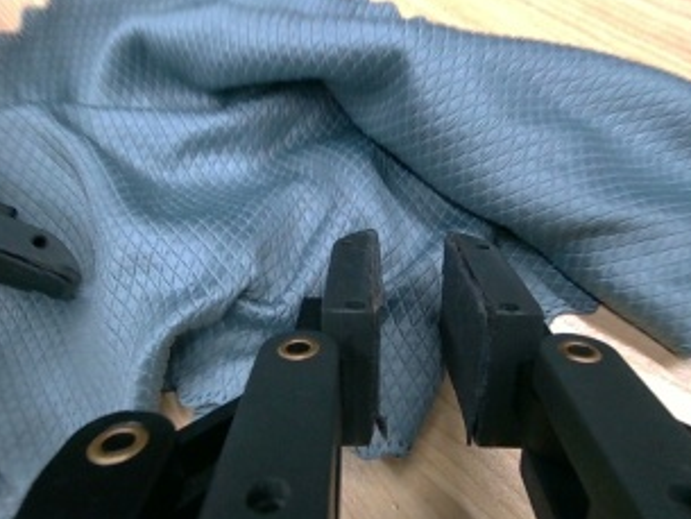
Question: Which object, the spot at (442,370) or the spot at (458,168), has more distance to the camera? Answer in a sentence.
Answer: For the spot at (442,370) versus the spot at (458,168), the deeper object is the spot at (458,168).

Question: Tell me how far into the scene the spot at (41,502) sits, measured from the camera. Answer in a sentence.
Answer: From the viewpoint of this photo, the spot at (41,502) is 0.052 metres away.

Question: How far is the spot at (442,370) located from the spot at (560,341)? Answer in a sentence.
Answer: The spot at (442,370) and the spot at (560,341) sit about 0.029 metres from each other.

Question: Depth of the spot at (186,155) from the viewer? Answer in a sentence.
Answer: In this image, the depth of the spot at (186,155) is roughly 0.127 metres.

